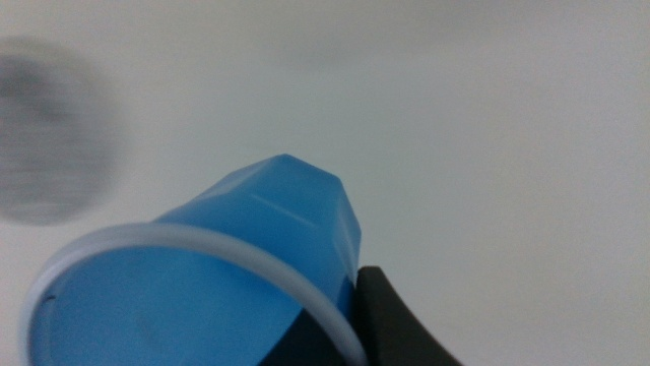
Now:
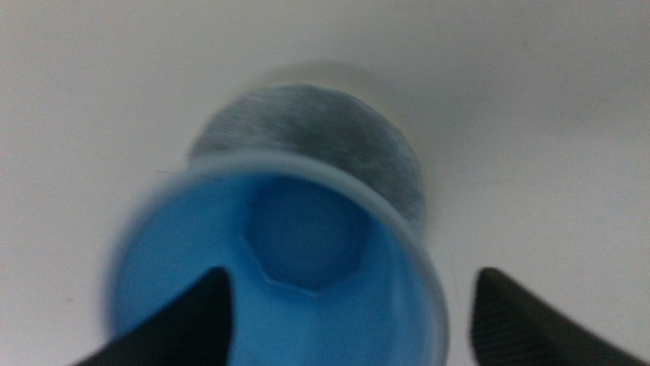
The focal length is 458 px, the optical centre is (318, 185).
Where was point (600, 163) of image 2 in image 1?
[222, 58]
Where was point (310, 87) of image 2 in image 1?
[21, 61]
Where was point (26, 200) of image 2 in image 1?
out of view
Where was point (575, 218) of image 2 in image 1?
[220, 100]
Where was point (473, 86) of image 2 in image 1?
[123, 31]
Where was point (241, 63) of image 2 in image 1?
out of view
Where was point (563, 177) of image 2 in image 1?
[202, 75]
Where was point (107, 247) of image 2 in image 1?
out of view
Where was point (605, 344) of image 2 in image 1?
on the gripper
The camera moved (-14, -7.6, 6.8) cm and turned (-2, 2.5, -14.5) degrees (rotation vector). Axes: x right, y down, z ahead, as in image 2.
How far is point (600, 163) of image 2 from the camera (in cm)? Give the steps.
Match in image 1: (222, 58)
Lens distortion: small
With the camera's turn undone = (222, 58) rotated by (2, -2.5, 14.5) degrees = (238, 17)
Parallax in x = 238 - 600 = -362 px
Pixels from centre = 238 - 318 = -80 px
Depth = (focal length * move right - pixels from centre * move ahead) / parallax = (458 * (-14) - (-80) * 6.8) / (-362) = (-6412 - (-544)) / (-362) = -5868 / (-362) = 16.2 cm
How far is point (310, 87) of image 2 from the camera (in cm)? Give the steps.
Match in image 1: (21, 61)
Lens distortion: small
With the camera's turn undone = (21, 61) rotated by (2, -2.5, 14.5) degrees = (33, -36)
Parallax in x = 33 - 310 = -277 px
Pixels from centre = 33 - 318 = -285 px
Depth = (focal length * move right - pixels from centre * move ahead) / parallax = (458 * (-14) - (-285) * 6.8) / (-277) = (-6412 - (-1938)) / (-277) = -4474 / (-277) = 16.2 cm
